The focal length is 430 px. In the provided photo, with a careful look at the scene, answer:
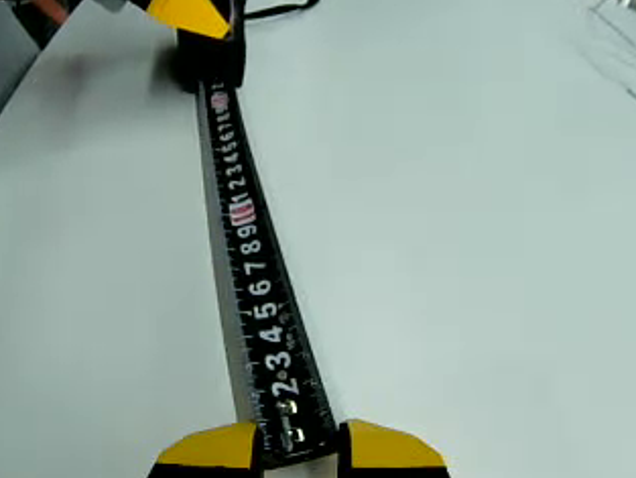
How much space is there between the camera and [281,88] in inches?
10.75

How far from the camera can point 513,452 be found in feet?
0.428

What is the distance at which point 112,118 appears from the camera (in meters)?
0.245

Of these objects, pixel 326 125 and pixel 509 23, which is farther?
pixel 509 23

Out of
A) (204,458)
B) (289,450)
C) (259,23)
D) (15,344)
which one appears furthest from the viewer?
(259,23)

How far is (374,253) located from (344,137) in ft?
0.274

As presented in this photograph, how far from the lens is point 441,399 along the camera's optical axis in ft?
0.475

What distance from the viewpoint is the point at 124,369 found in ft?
0.472

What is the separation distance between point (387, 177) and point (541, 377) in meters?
0.124

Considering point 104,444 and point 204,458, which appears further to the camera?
point 104,444

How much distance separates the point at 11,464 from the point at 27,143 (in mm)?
201

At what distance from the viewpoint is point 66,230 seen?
184 mm

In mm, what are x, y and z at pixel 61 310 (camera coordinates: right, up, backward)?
(-106, -32, -156)

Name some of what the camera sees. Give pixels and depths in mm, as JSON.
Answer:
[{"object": "case", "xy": [214, 66], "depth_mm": 260}, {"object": "blade", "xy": [252, 281], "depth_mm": 161}]

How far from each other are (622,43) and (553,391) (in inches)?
21.04

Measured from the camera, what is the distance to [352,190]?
0.212 metres

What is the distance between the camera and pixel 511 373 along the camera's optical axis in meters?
0.151

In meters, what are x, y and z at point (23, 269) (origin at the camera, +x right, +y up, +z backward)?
(-0.137, -0.017, -0.167)
